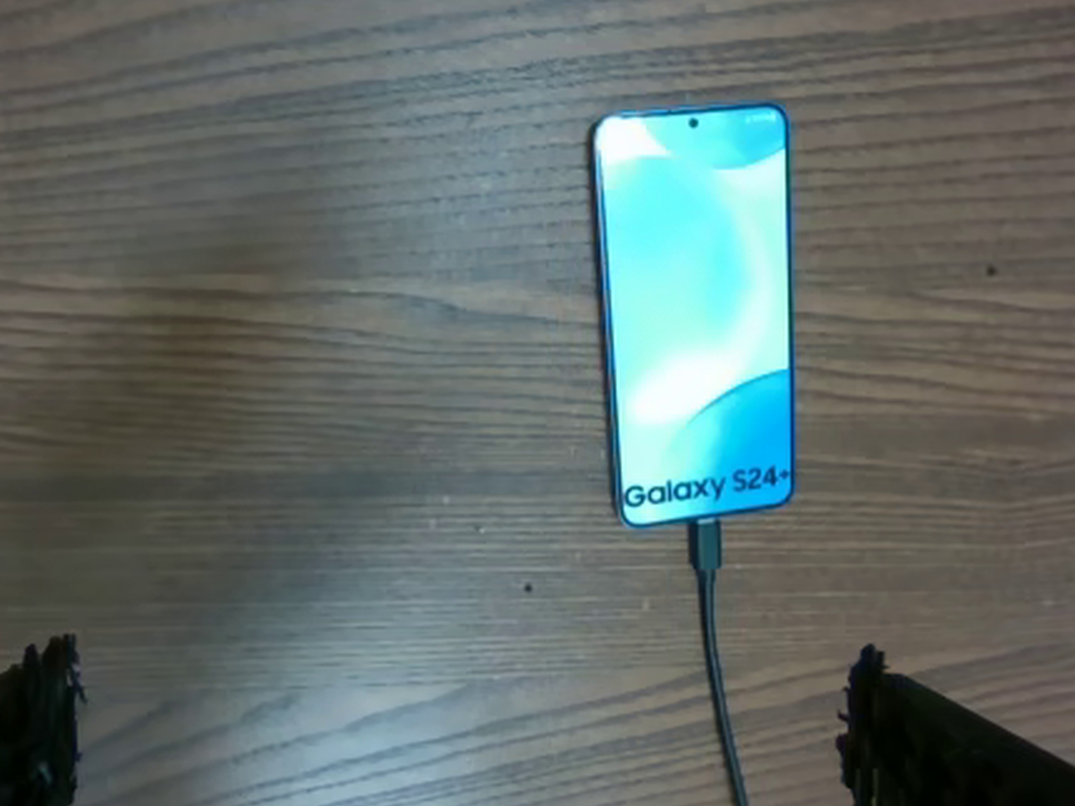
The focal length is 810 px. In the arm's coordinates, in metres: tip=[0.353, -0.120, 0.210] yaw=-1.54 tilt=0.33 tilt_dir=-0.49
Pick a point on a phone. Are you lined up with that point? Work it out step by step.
Phone: pixel (697, 315)
Going straight down, the gripper lands at: (369, 411)
Offset right in the image ~ 0.124 m
Offset up in the image ~ 0.037 m
Image right, in the arm's axes = (cos(yaw), sin(yaw)) = (cos(-1.54), sin(-1.54)) = (0.031, -1.000)
Image up, in the arm's axes = (-sin(yaw), cos(yaw)) = (1.000, 0.031)
Move = offset right * image right + offset up * image up = 0.124 * (0.031, -1.000) + 0.037 * (1.000, 0.031) = (0.041, -0.123) m
Goal = tip + move = (0.353, -0.120) + (0.041, -0.123) = (0.394, -0.243) m
Length of the move = sqrt(0.041**2 + (-0.123)**2) = 0.130 m
Lined up (within 0.02 m)? 0.130 >= 0.02, so no
